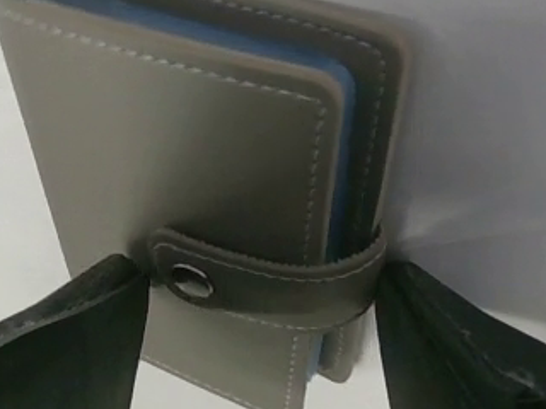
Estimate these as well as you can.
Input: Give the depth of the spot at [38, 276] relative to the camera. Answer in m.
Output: ~0.22 m
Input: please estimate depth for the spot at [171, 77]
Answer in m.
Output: ~0.11 m
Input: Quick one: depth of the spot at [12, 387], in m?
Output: ~0.08 m
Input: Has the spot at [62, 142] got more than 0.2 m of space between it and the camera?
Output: No
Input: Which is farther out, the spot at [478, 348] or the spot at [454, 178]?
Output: The spot at [454, 178]
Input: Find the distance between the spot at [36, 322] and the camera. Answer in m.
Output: ~0.10 m
